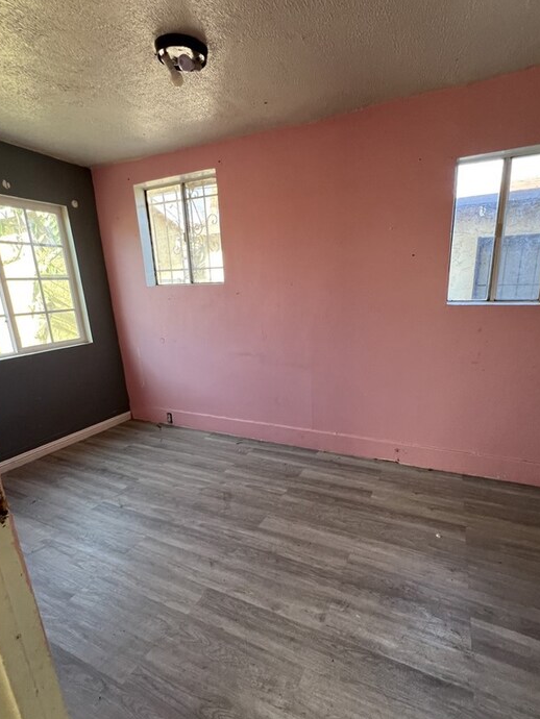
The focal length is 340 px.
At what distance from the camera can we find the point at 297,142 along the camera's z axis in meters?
2.59

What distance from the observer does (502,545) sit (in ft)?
5.73

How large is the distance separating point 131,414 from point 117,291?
139 cm

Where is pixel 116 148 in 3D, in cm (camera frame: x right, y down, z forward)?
(-128, -176, 300)

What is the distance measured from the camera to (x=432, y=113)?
2166 mm

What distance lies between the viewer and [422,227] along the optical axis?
7.56ft

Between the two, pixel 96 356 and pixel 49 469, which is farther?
pixel 96 356

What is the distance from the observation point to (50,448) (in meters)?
3.20

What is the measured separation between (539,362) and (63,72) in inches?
128

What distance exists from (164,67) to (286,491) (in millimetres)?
2613

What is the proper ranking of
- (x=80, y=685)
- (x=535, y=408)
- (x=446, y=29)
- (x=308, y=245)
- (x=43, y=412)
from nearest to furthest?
(x=80, y=685) → (x=446, y=29) → (x=535, y=408) → (x=308, y=245) → (x=43, y=412)

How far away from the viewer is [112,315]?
378cm

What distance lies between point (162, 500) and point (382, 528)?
148 centimetres

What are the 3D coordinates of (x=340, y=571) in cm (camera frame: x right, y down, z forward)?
(36, 109, 166)

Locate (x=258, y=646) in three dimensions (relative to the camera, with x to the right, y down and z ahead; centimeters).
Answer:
(-5, 118, 133)

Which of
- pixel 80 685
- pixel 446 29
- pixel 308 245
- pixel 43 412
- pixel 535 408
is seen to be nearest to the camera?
pixel 80 685

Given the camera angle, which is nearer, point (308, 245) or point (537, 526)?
point (537, 526)

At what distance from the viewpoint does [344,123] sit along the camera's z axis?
2413 millimetres

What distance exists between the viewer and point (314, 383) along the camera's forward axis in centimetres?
290

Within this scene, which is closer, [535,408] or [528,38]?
[528,38]

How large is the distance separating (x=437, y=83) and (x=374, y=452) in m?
2.52

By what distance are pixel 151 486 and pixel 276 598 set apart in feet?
4.52

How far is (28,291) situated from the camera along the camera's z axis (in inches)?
122
